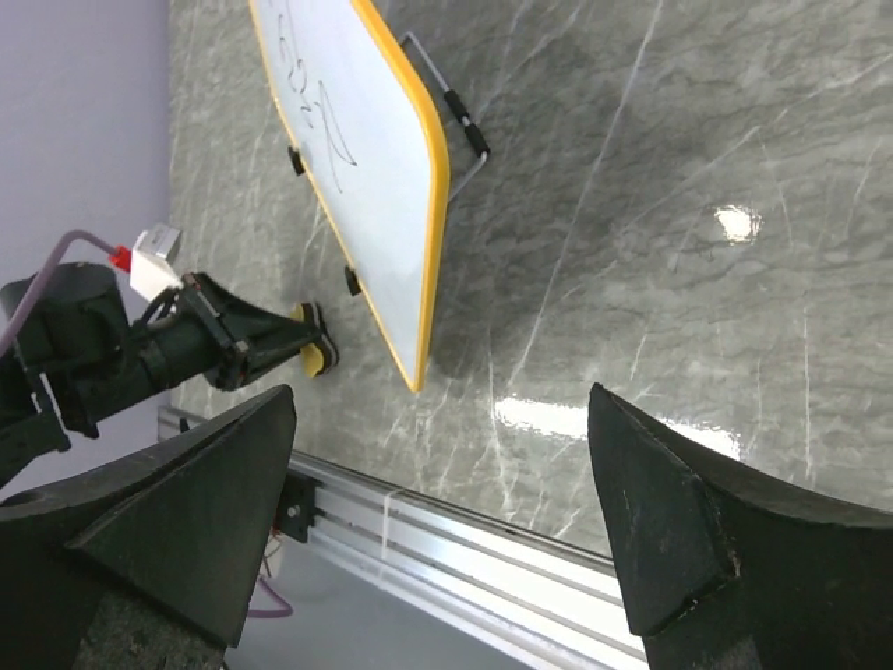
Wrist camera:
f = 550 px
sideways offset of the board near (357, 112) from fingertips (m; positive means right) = -0.045
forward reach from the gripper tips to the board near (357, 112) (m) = 0.170
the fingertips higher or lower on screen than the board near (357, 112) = lower
